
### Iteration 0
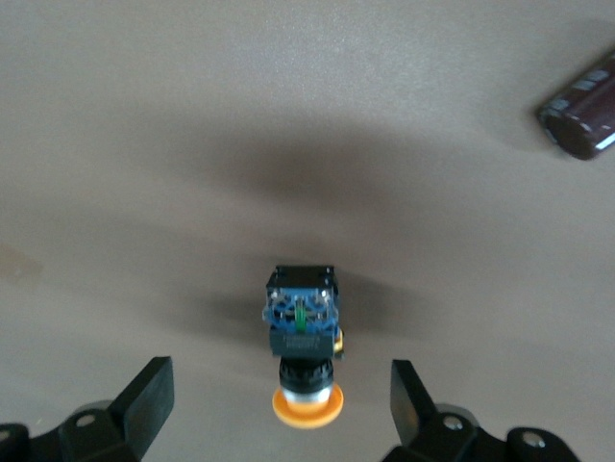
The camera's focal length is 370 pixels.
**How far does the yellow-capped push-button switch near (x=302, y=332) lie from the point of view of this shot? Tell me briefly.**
18.0 cm, roughly.


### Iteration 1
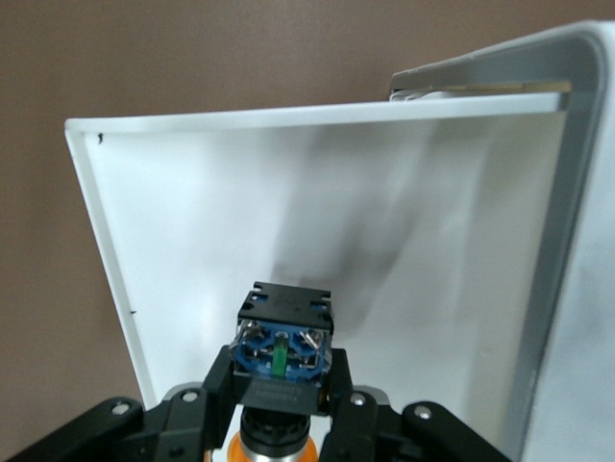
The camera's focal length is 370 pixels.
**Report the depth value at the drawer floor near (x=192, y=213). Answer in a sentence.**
The depth is 17.8 cm.

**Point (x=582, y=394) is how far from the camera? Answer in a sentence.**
It's about 11.6 cm away.

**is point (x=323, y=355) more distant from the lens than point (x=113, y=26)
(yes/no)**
No.


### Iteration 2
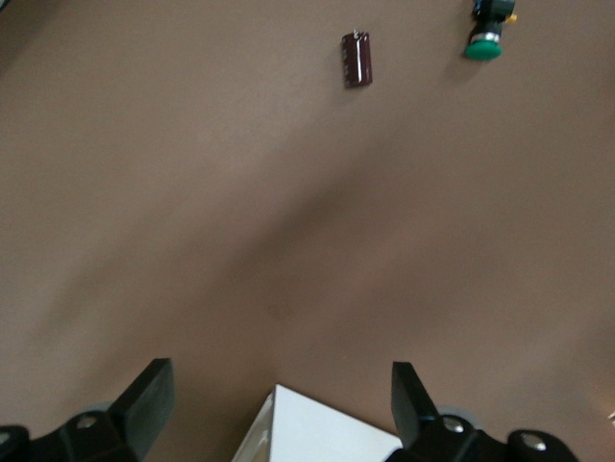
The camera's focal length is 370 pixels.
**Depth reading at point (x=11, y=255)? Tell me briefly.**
About 45.8 cm from the camera.

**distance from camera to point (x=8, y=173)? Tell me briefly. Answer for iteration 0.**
Somewhere near 19.8 cm.

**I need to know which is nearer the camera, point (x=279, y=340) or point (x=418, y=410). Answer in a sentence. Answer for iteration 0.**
It looks like point (x=418, y=410) is nearer.


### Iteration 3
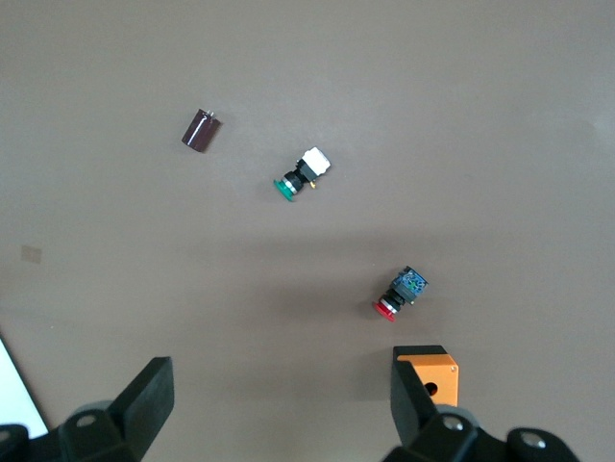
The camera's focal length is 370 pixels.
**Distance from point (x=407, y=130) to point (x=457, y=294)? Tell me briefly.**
Roughly 25.2 cm in a straight line.

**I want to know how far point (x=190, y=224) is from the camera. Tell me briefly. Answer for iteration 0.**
Close to 19.9 cm.

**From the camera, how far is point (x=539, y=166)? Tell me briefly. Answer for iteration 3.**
Roughly 52.8 cm from the viewpoint.

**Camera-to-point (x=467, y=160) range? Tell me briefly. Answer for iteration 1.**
Approximately 14.6 cm.

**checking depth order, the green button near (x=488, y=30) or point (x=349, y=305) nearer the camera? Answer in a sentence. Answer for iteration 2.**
That's the green button near (x=488, y=30).

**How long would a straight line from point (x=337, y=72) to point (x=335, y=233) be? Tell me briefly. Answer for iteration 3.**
~22.4 cm

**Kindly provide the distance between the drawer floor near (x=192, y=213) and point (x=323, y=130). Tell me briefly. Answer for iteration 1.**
Approximately 7.5 cm.

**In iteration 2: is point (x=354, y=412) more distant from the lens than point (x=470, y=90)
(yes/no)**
Yes.

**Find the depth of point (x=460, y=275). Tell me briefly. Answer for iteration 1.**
Estimated at 17.3 cm.

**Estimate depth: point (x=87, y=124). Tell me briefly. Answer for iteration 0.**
18.7 cm from the camera.

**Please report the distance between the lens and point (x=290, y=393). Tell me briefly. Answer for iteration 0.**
Estimated at 19.1 cm.

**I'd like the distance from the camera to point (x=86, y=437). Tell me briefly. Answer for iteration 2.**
About 9.9 cm.

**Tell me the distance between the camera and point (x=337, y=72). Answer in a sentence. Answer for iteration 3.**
I'd say 51.1 cm.

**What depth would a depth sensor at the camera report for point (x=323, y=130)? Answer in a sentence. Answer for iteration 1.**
That's 14.9 cm.

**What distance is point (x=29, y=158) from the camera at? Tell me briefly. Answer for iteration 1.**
37.6 cm from the camera.

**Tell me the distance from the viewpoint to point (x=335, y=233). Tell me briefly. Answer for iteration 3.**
Depth: 54.3 cm.

